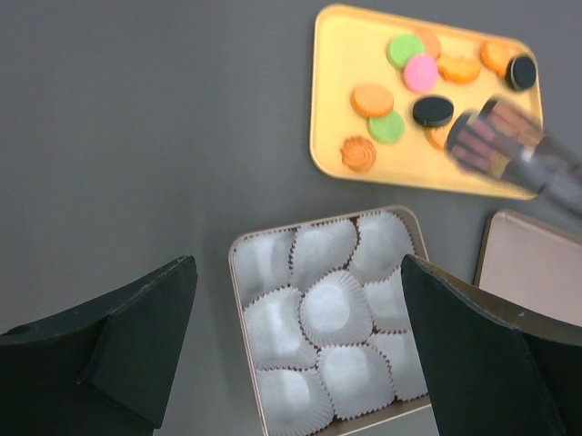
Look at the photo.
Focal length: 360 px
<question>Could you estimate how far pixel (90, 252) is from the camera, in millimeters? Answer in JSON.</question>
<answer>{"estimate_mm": 329}</answer>
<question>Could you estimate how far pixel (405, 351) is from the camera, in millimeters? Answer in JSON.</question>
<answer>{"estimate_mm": 351}</answer>
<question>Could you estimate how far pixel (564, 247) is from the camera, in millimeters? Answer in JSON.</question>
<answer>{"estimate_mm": 431}</answer>
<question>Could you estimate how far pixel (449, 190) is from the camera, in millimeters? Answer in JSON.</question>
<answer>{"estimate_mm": 413}</answer>
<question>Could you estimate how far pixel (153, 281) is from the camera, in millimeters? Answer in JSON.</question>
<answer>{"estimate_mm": 113}</answer>
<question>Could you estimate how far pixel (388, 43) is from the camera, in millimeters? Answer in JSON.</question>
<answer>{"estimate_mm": 434}</answer>
